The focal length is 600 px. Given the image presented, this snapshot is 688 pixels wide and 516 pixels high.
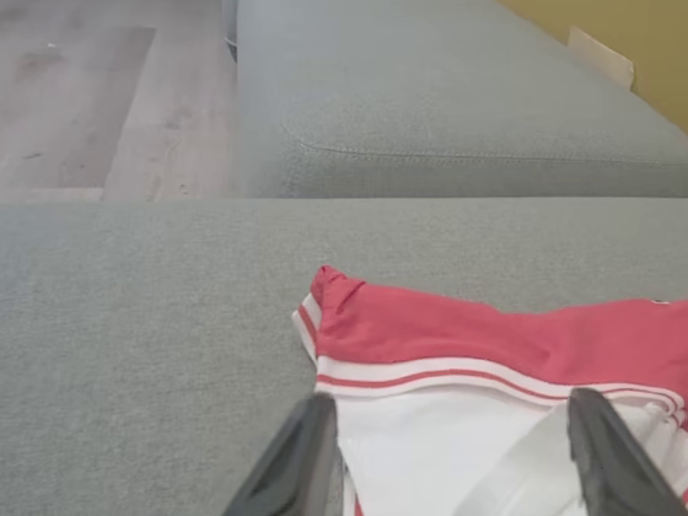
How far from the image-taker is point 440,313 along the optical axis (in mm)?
271

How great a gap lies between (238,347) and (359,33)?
0.717 m

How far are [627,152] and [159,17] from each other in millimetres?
2137

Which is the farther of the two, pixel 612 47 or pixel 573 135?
pixel 612 47

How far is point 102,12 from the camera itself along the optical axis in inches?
96.15

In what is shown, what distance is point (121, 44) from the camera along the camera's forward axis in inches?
82.81

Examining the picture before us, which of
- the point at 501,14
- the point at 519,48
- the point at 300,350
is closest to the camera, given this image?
the point at 300,350

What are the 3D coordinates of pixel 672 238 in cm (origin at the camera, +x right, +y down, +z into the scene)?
(23.7, -1.7, 41.2)

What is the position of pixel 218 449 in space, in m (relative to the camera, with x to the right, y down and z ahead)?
(-0.049, 0.075, 0.238)

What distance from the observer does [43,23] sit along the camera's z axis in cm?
224.6

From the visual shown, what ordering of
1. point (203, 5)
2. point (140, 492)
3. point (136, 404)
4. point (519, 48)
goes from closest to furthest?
point (140, 492) → point (136, 404) → point (519, 48) → point (203, 5)

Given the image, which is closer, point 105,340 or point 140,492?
point 140,492

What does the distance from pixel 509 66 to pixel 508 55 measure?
0.072 meters

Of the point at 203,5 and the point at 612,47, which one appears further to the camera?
the point at 203,5

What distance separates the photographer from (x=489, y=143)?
2.177 ft

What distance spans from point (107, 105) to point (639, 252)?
152.5cm

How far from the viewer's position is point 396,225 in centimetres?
41.8

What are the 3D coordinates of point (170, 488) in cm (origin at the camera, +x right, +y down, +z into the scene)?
(-6.4, 8.4, 22.3)

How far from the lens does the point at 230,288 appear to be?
333 mm

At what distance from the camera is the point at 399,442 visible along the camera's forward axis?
0.227m

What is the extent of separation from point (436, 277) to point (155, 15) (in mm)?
2410

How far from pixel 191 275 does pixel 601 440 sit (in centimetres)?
28.8

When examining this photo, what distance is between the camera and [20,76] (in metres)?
1.795
